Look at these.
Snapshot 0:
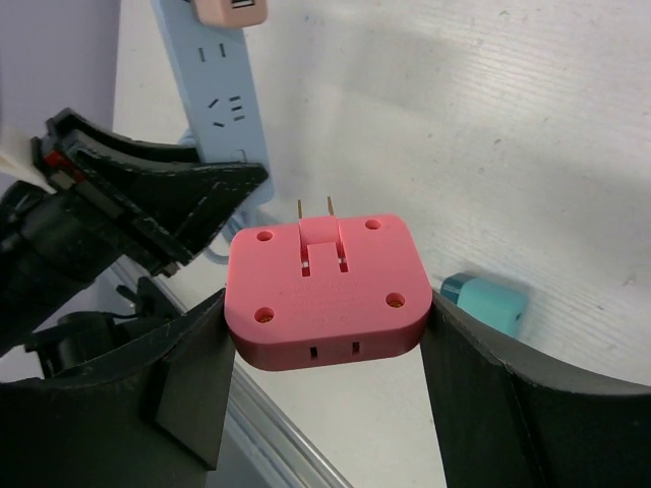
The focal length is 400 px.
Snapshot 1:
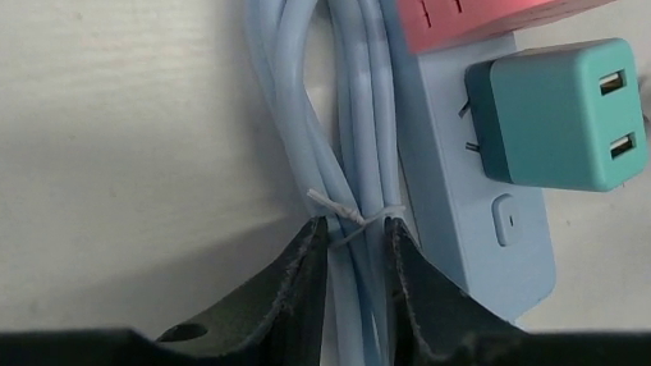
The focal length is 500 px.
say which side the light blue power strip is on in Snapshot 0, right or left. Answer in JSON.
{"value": "left"}

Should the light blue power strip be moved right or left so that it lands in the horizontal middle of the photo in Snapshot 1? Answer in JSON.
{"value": "left"}

